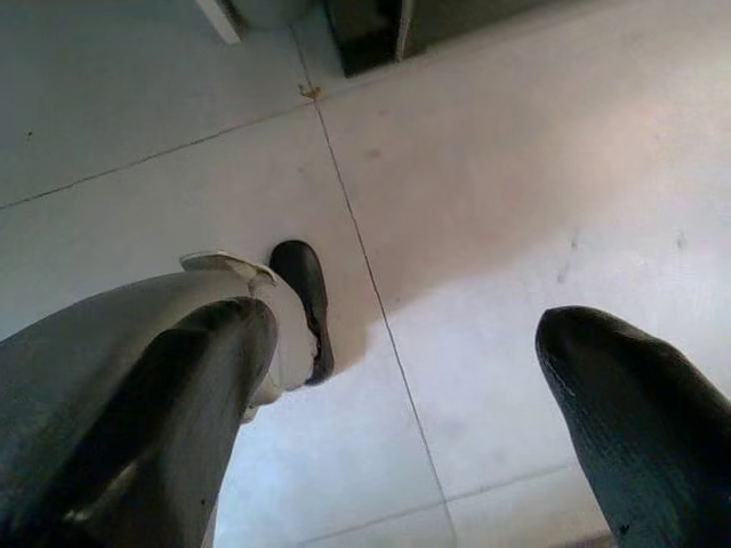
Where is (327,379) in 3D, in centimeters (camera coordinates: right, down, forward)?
(-5.1, 14.9, 62.7)

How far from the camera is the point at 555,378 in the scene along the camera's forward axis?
95 millimetres

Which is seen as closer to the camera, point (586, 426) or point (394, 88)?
point (586, 426)

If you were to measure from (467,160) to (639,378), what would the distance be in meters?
0.554

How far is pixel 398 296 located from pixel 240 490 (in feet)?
1.182

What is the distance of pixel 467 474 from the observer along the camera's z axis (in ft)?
2.154

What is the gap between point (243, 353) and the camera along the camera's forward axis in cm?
9.1

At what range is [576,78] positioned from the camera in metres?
0.579

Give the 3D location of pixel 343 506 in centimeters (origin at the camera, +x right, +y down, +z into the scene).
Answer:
(-3.1, 33.8, 66.0)

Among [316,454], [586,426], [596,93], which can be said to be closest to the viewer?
[586,426]

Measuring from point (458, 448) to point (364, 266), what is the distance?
29.2 cm

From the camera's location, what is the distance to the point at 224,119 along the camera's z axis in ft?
1.984

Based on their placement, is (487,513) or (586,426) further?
(487,513)

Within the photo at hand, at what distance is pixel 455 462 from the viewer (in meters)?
0.662

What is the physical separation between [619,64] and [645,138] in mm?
99

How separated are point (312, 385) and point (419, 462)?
19.2cm

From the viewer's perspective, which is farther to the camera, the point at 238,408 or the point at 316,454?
the point at 316,454

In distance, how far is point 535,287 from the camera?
0.616 m

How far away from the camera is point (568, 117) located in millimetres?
584

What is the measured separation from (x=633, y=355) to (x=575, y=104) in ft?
1.962

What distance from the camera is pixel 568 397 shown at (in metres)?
0.090

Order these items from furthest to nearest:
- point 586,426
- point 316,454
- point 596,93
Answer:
1. point 316,454
2. point 596,93
3. point 586,426

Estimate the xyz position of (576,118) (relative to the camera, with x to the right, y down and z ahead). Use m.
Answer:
(0.267, -0.191, 0.585)
